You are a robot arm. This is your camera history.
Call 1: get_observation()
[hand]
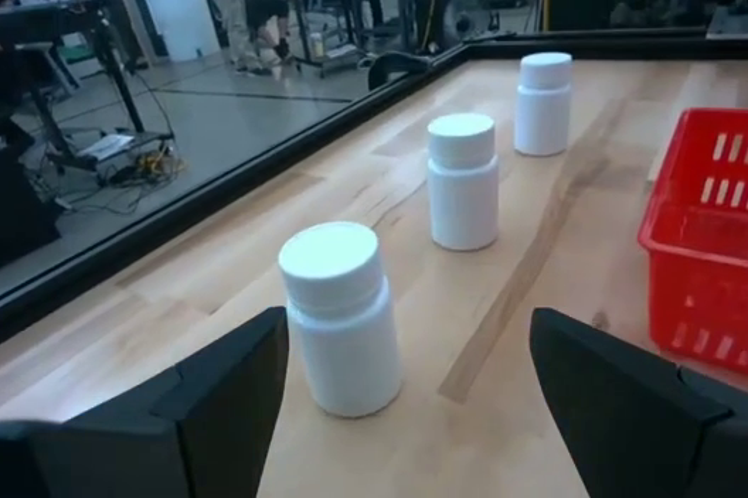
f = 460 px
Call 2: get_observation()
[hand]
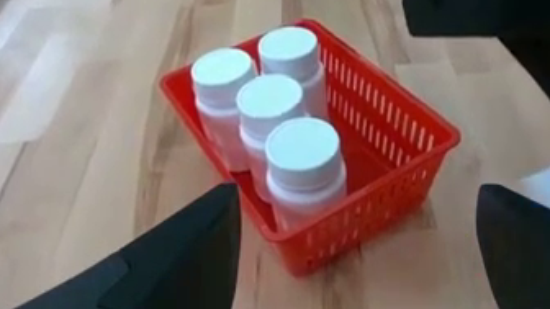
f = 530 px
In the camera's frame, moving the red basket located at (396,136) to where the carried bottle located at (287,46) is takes 2.5 inches to the left, 2.1 inches up and 0.1 inches forward.
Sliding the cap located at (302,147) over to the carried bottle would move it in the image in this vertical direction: up.
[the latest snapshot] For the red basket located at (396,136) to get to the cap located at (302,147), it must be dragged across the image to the left.
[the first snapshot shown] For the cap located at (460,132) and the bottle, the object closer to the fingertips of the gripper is the bottle.
